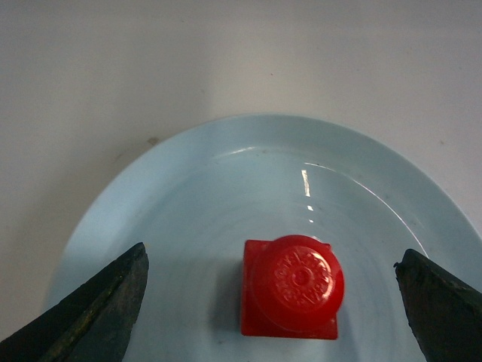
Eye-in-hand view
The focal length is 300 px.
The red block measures 3 cm across.
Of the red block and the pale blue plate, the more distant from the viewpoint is the pale blue plate.
